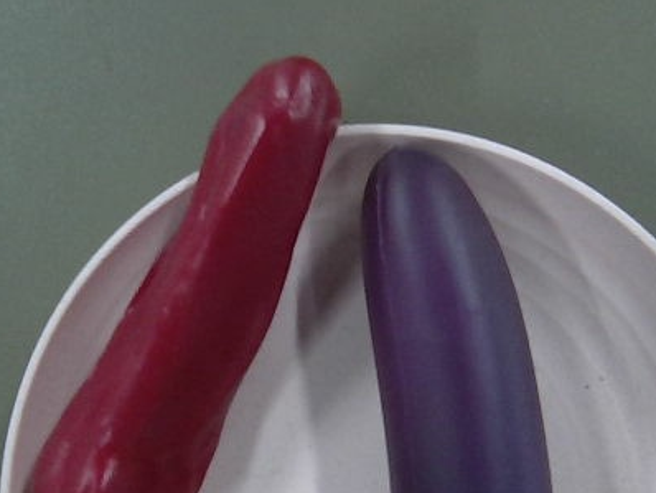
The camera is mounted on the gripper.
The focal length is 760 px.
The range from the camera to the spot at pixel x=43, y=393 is 20.7 centimeters.
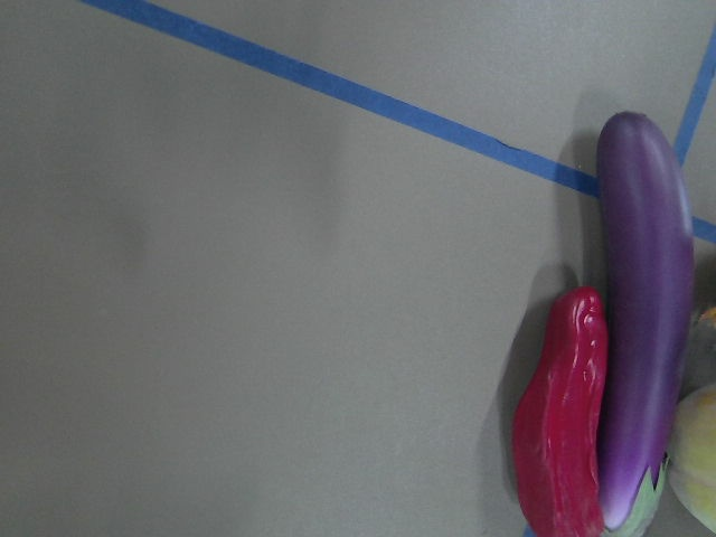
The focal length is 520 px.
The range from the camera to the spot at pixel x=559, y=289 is 28.2 centimeters.
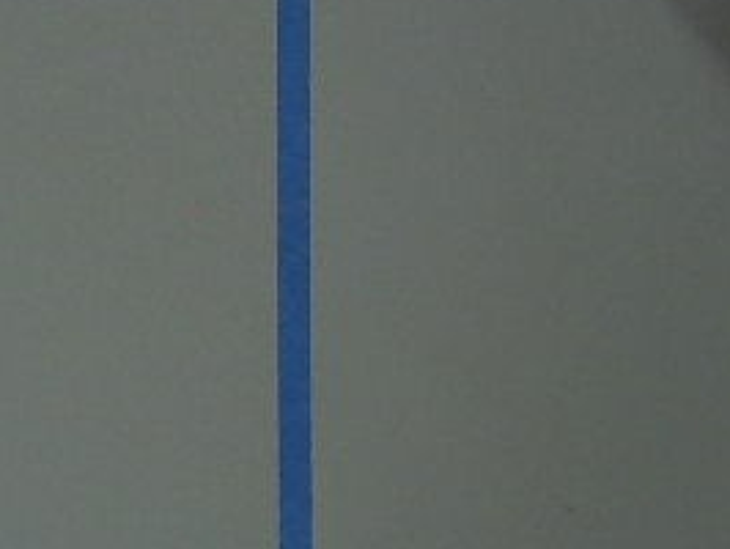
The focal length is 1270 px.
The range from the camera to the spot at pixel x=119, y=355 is 38.0 centimeters.
